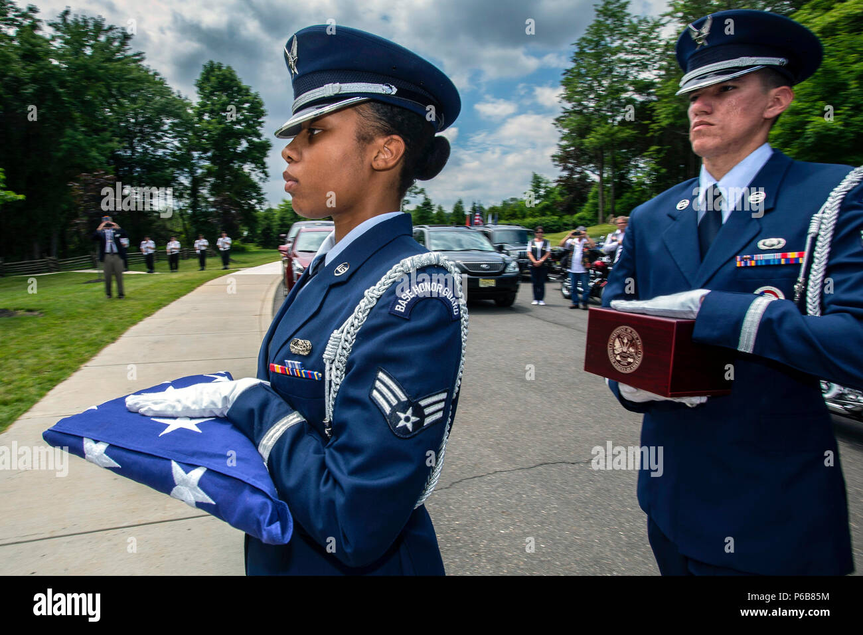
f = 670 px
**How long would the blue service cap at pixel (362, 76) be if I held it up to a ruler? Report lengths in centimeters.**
26.1 cm.

